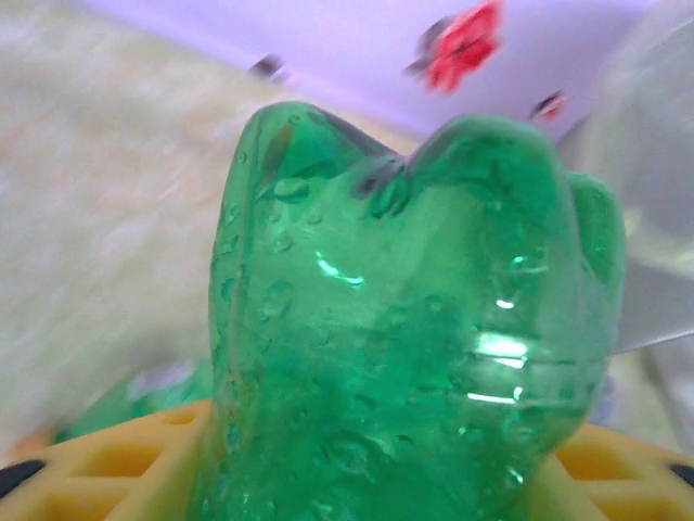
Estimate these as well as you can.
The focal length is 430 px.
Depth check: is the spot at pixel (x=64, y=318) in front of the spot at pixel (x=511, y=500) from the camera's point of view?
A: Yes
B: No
B: No
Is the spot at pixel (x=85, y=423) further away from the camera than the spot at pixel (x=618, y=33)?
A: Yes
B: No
B: No
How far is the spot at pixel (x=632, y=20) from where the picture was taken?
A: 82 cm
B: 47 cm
B: 47 cm
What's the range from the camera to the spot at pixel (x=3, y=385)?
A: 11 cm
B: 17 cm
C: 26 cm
C: 26 cm
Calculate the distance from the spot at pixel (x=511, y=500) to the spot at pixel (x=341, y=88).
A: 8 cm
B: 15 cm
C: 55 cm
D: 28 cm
C: 55 cm
